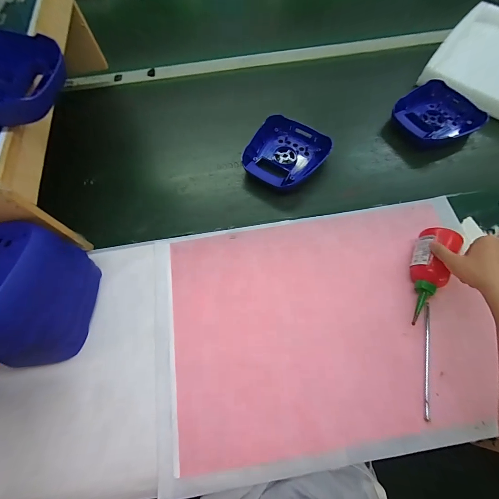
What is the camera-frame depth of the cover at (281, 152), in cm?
58.8
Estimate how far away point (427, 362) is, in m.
0.413
